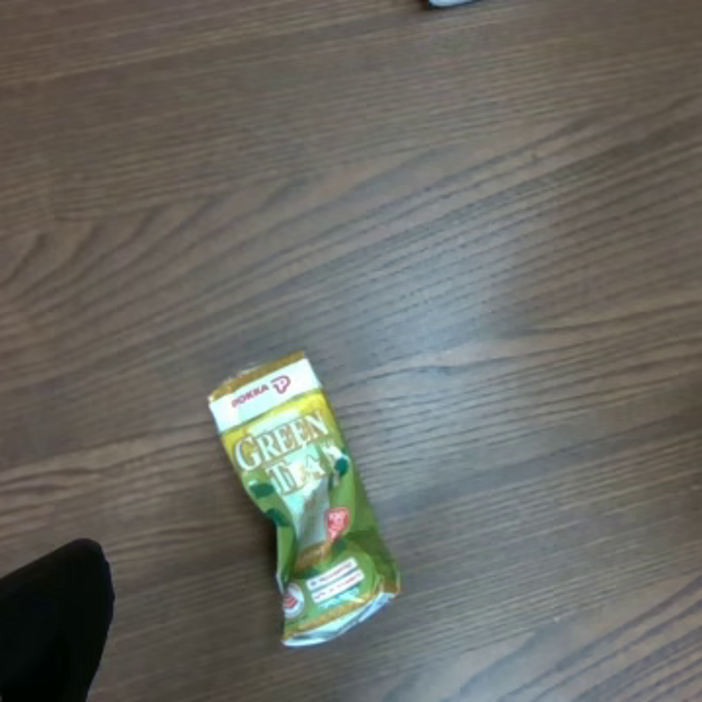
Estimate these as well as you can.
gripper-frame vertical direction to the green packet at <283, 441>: down
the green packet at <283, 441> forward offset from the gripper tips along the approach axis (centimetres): 18
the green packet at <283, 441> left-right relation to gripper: left
